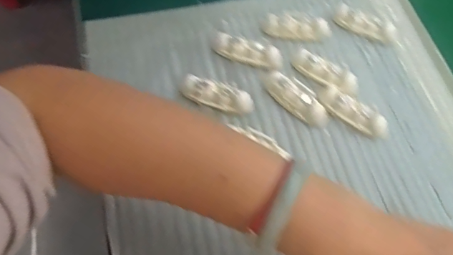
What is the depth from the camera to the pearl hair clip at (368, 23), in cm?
41.6
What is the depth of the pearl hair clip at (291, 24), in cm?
40.6
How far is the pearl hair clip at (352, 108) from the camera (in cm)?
36.5
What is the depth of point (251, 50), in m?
0.385
